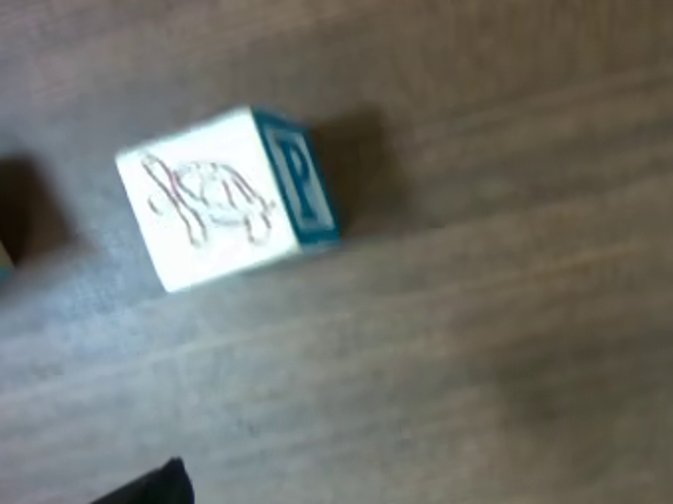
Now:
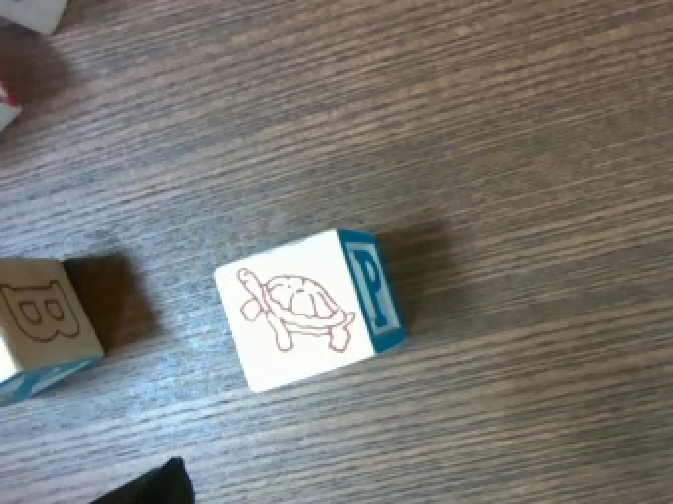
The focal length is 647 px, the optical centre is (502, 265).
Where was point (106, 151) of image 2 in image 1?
out of view
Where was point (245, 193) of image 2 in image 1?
[159, 84]
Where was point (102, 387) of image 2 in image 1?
[16, 303]
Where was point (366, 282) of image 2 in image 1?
[290, 172]
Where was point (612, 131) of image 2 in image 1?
[562, 7]
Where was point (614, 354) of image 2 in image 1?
[566, 251]
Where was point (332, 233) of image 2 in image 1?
[245, 112]
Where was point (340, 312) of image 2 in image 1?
[258, 201]
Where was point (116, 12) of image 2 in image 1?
out of view
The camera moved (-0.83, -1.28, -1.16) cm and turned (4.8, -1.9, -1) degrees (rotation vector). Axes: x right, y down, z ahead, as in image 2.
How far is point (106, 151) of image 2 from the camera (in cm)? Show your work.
Match in image 1: out of view, so can't triangulate
Depth ≈ 17.9 cm
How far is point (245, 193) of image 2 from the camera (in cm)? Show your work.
Match in image 1: (159, 84)
Lens distortion: small
Without the rotation = (159, 84) rotated by (-4.8, 1.9, 1) degrees = (195, 138)
Shift in y = 138 − 193 = -55 px
Pixels from centre = 138 − 265 = -127 px
Depth = (focal length × move down − pixels from centre × move ahead) / shift = (647 × (-1.28) − (-127) × (-1.16)) / (-55) = (-828.16 − 147.32) / (-55) = -975.48 / (-55) = 17.7 cm
